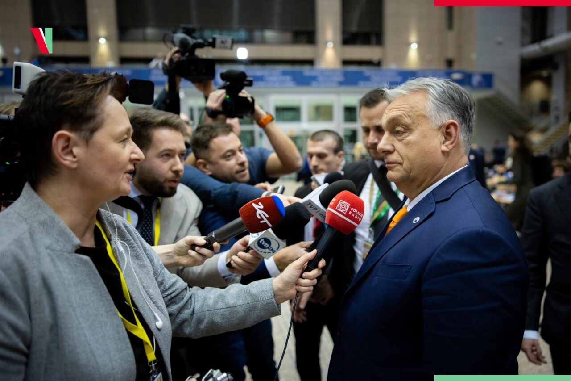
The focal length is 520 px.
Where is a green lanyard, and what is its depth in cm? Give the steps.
Location: (380, 207)
Edge pixels: (374, 179), (378, 221)
Apparent size = √((378 - 374)² + (221 - 179)²) = 42 px
Real size ≈ 16.8 cm
Depth = focal length × real size / apparent size = 520 × 16.8 / 42 = 208.0 cm
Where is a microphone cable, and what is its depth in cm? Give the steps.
Location: (288, 335)
Edge pixels: (275, 380), (302, 271)
Apparent size = √((302 - 275)² + (380 - 271)²) = 112 px
Real size ≈ 31.3 cm
Depth = focal length × real size / apparent size = 520 × 31.3 / 112 = 145.3 cm
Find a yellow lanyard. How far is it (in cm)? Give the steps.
Location: (127, 297)
Edge pixels: (97, 221), (151, 362)
Apparent size = √((151 - 97)² + (362 - 221)²) = 151 px
Real size ≈ 37.2 cm
Depth = focal length × real size / apparent size = 520 × 37.2 / 151 = 128.1 cm
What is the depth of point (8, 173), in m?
1.348
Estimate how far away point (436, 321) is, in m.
1.237
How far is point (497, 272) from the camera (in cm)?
122.1
